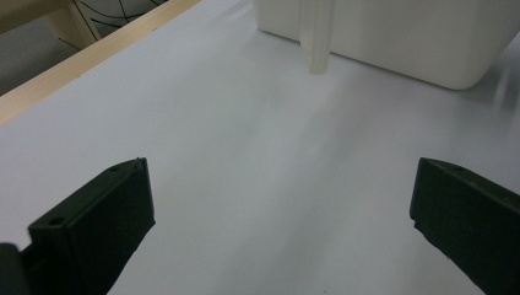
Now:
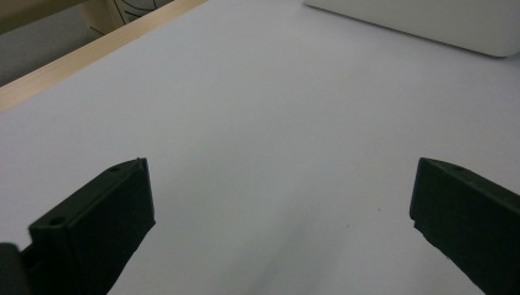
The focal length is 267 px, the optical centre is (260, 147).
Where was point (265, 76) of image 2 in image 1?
[212, 121]
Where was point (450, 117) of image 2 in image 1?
[406, 165]
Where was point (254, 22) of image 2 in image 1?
[205, 53]
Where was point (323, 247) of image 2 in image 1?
out of view
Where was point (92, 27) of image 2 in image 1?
[60, 38]
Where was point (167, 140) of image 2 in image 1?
hidden
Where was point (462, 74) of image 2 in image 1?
[420, 110]
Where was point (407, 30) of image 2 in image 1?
[364, 59]
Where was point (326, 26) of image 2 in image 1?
[281, 55]
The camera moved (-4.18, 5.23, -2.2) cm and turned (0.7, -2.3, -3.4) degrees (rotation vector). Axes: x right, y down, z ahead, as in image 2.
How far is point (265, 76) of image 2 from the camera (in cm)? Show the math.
Same point in image 1: (212, 121)
Lens distortion: small
Corrected for the turn = (212, 121) rotated by (-0.7, 2.3, 3.4) degrees = (225, 122)
Shift in y = 122 - 76 = 46 px
Pixels from centre = 122 - 147 = -25 px
Depth = (focal length * move down - pixels from centre * move ahead) / shift = (267 * 5.23 - (-25) * (-2.2)) / 46 = (1396.41 - 55) / 46 = 1341.41 / 46 = 29.2 cm
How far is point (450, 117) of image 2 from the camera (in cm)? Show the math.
Same point in image 1: (406, 165)
Lens distortion: small
Corrected for the turn = (406, 165) rotated by (-0.7, 2.3, 3.4) degrees = (419, 178)
Shift in y = 178 - 117 = 61 px
Pixels from centre = 178 - 147 = 31 px
Depth = (focal length * move down - pixels from centre * move ahead) / shift = (267 * 5.23 - 31 * (-2.2)) / 61 = (1396.41 - (-68.2)) / 61 = 1464.61 / 61 = 24.0 cm
